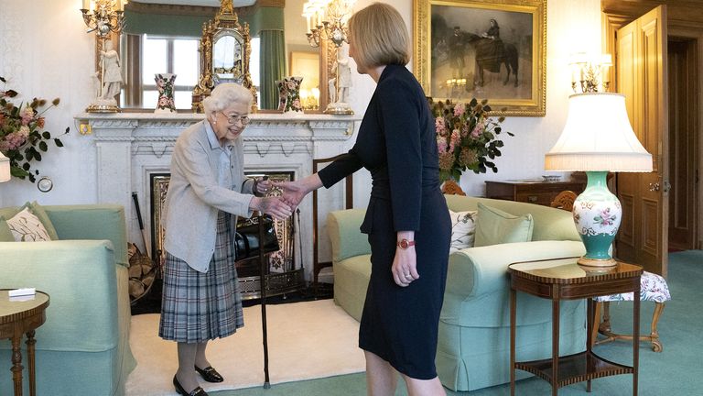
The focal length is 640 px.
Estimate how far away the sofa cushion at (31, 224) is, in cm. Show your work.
Edge pixels: (24, 207), (45, 241)
True size ~ 20.6 cm
Apparent size = sqrt((45 - 24)**2 + (241 - 207)**2) = 40 px
Distance = focal length * true size / apparent size = 640 * 20.6 / 40 = 329.6 cm
